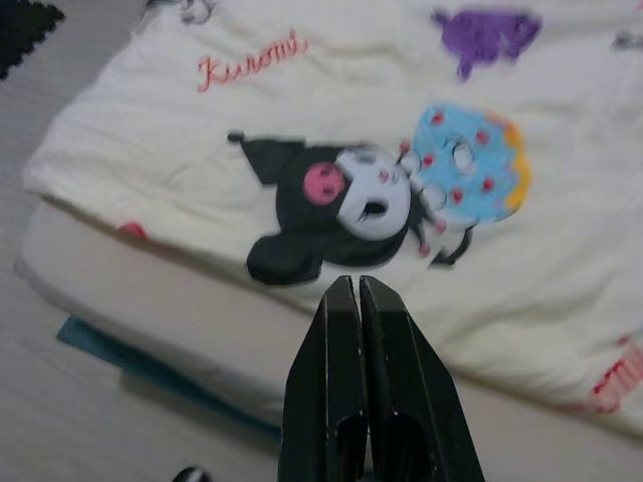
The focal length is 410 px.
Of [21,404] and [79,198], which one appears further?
[21,404]

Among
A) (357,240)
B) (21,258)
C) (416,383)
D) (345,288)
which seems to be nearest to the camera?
(416,383)

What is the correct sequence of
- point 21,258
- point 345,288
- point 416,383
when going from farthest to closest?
point 21,258 > point 345,288 > point 416,383

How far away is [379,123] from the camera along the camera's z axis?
413 mm

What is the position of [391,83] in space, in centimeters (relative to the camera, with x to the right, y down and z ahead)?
(7.5, -16.7, 44.4)

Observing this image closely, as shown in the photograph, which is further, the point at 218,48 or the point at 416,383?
the point at 218,48

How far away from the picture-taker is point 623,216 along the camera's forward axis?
36.5 centimetres

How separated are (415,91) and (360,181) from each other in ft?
0.44

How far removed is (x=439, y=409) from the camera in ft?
0.23

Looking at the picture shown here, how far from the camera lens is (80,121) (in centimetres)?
42.8

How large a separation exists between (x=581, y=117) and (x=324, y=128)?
262 mm

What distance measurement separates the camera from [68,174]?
40.9 cm

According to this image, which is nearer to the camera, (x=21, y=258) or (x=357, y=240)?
(x=357, y=240)

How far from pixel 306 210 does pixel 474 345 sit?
0.594 feet

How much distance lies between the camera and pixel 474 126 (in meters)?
0.41

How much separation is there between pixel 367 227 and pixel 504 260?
0.12 meters

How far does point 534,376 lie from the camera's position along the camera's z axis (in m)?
0.33

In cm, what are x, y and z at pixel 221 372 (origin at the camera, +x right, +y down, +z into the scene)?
(-9.3, 12.2, 38.9)

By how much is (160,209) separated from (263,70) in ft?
0.63

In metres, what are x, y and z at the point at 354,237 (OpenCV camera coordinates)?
(0.028, -0.003, 0.361)

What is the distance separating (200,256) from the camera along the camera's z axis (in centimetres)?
38.1

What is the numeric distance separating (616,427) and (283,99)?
414mm

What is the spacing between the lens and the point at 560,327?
13.26 inches
